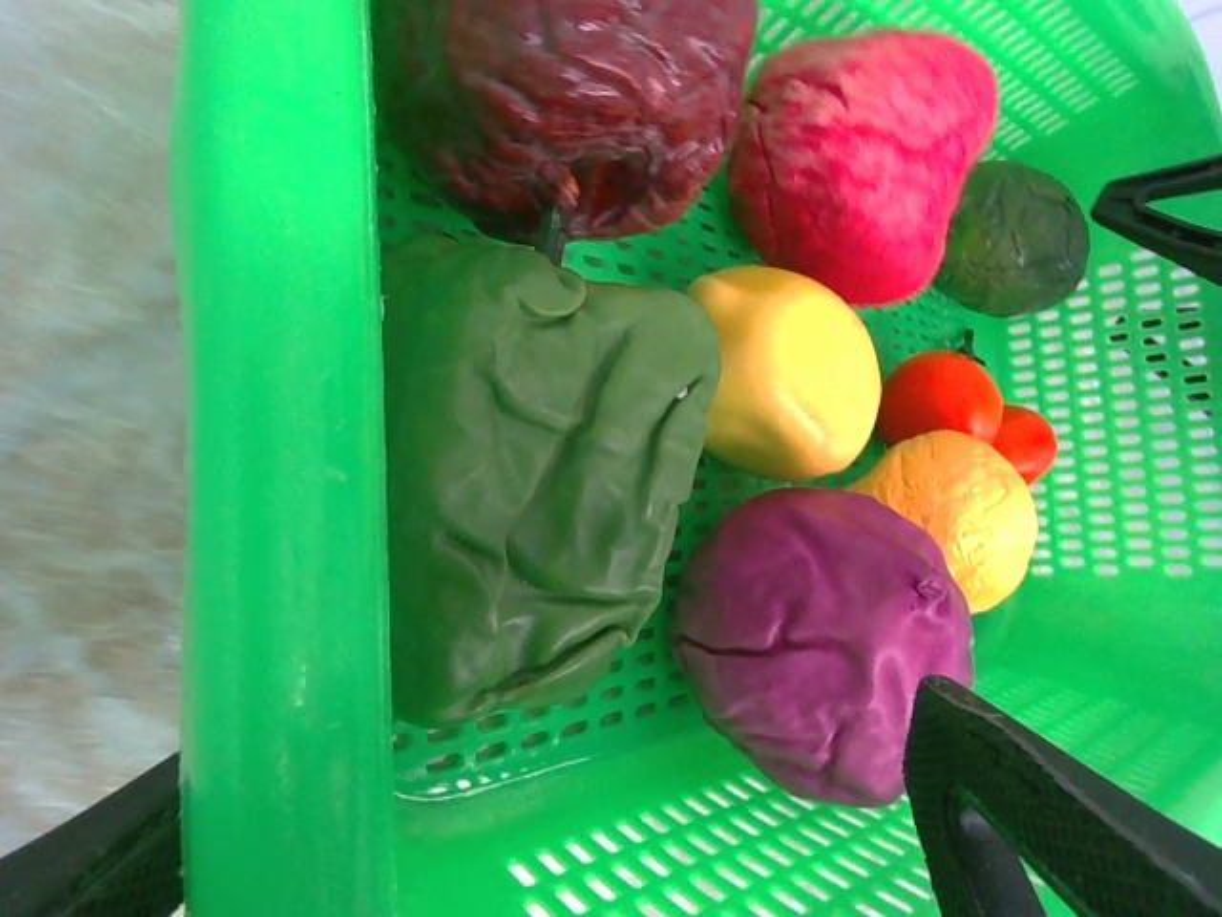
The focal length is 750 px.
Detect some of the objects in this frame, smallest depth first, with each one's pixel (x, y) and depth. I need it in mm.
1. dark green bell pepper: [545, 423]; 119 mm
2. yellow lemon: [797, 396]; 182 mm
3. pink red plush fruit: [850, 161]; 189 mm
4. yellow lemon: [982, 514]; 223 mm
5. red tomato: [944, 390]; 245 mm
6. red tomato: [1026, 438]; 266 mm
7. dark green avocado: [1018, 243]; 285 mm

